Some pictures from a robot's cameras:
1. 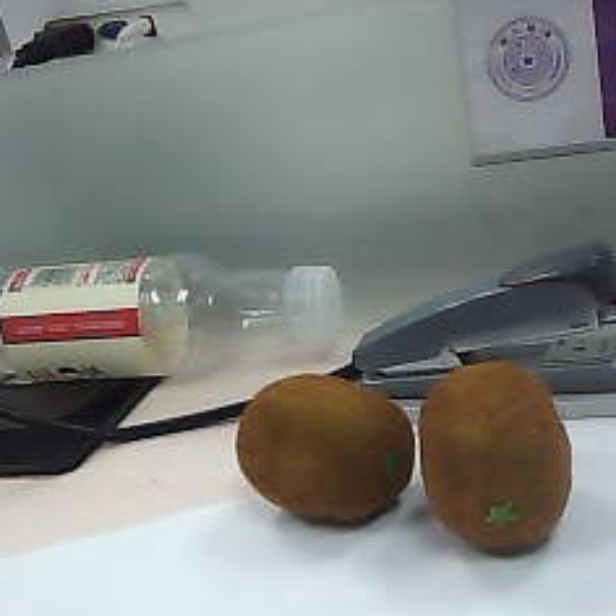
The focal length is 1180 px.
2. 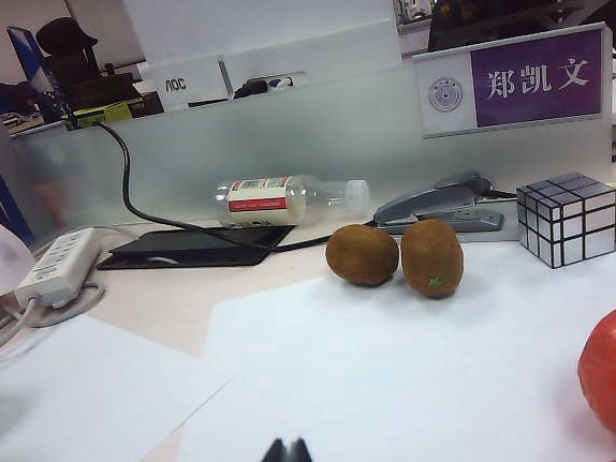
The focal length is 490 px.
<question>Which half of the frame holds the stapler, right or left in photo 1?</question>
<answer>right</answer>
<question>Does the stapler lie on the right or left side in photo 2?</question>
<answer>right</answer>
